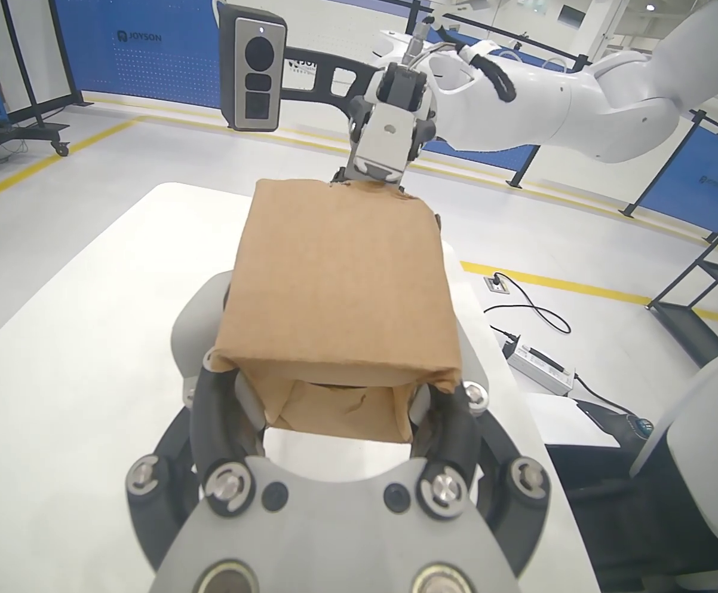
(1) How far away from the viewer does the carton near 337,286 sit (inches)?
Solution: approximately 3.6 in
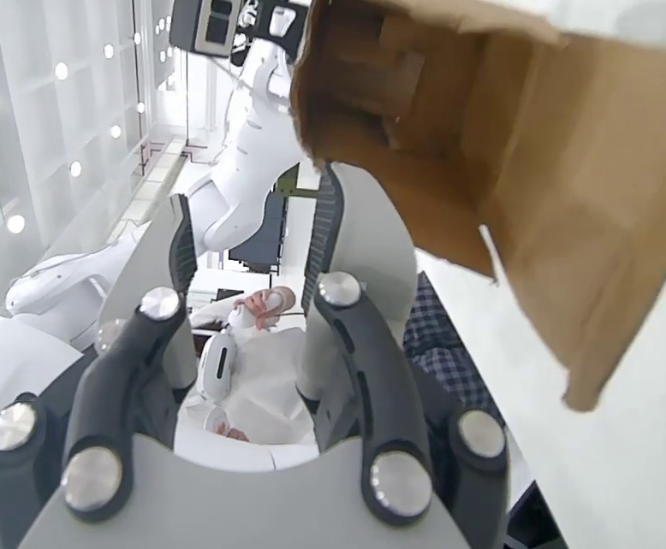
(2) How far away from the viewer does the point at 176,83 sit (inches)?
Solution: approximately 218.3 in
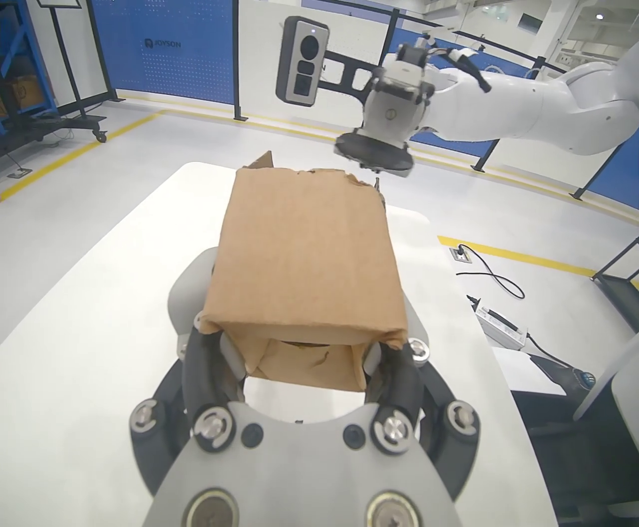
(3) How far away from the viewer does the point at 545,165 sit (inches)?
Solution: approximately 112.5 in
